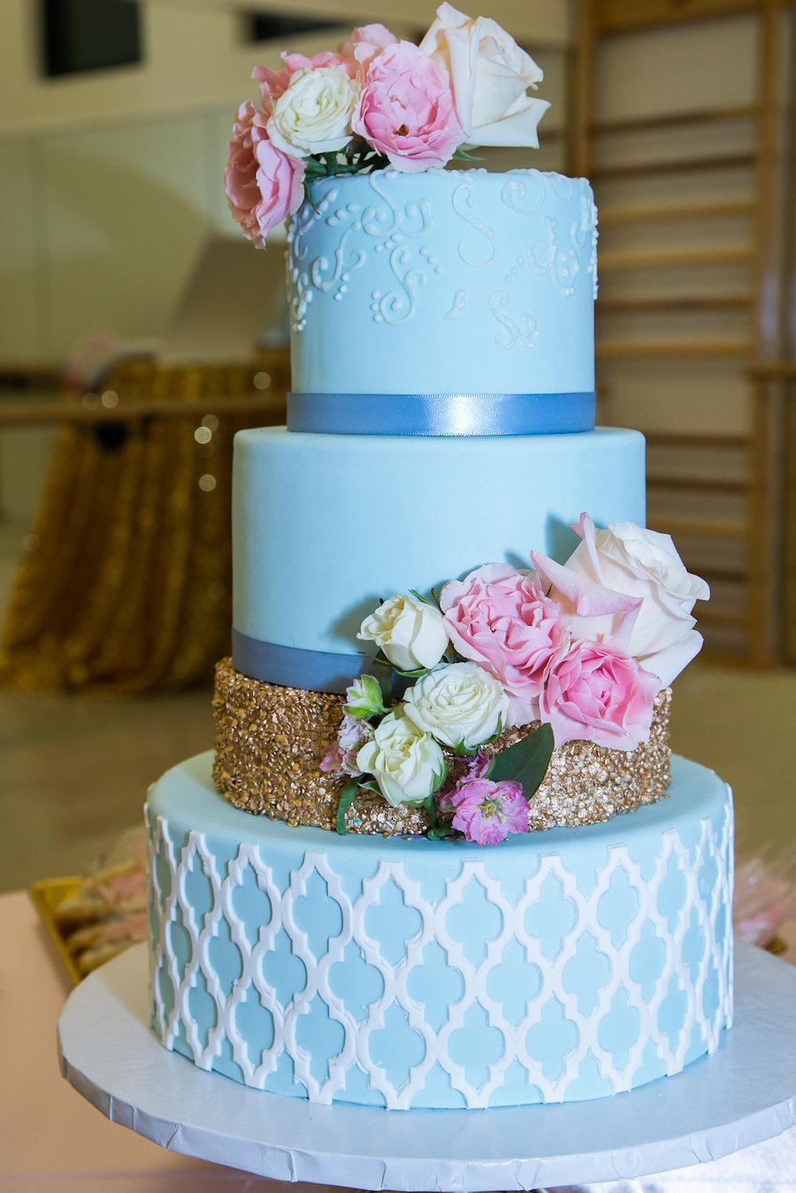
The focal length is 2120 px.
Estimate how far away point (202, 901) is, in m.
1.088
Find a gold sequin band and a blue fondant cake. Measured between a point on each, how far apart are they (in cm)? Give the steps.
Gold sequin band: at (309, 794), depth ≈ 108.0 cm
Blue fondant cake: at (420, 520), depth ≈ 105.3 cm
Offset across the image ≈ 15.0 cm
Depth offset = 108.0 - 105.3 = 2.7 cm
Distance = √(offset across the image² + depth offset²) = √(15.0² + 2.7²) = 15.2 cm
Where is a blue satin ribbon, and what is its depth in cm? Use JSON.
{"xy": [440, 414], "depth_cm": 107.2}
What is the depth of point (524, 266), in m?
1.077
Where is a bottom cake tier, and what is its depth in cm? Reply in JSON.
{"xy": [443, 952], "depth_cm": 102.6}
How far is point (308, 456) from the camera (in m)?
1.076
